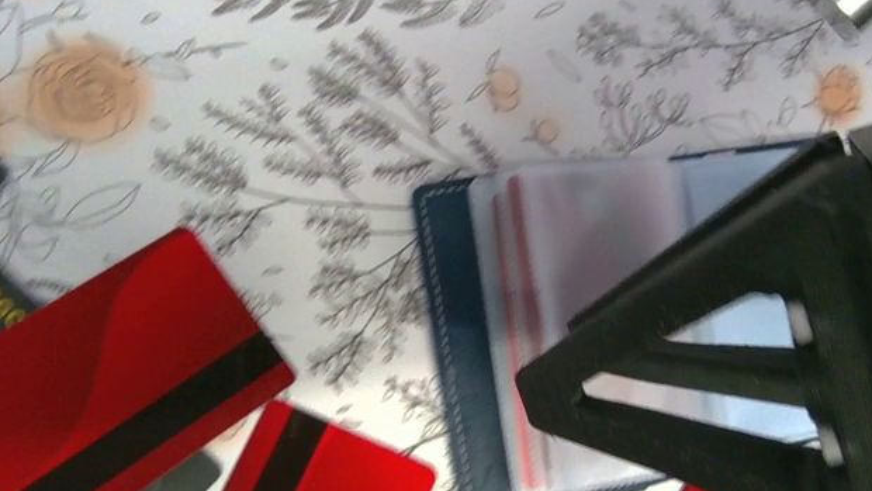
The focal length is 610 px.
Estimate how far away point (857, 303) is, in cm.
8.7
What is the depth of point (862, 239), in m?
0.085
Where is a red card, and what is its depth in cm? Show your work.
Location: (63, 412)
Edge pixels: (30, 315), (150, 483)
Size in pixels = sqrt((150 - 30)^2 + (483 - 315)^2) = 206 px
True size ≈ 5.4 cm
Distance from the camera = focal length * true size / size in pixels = 610 * 5.4 / 206 = 16.0 cm
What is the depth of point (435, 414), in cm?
18.4
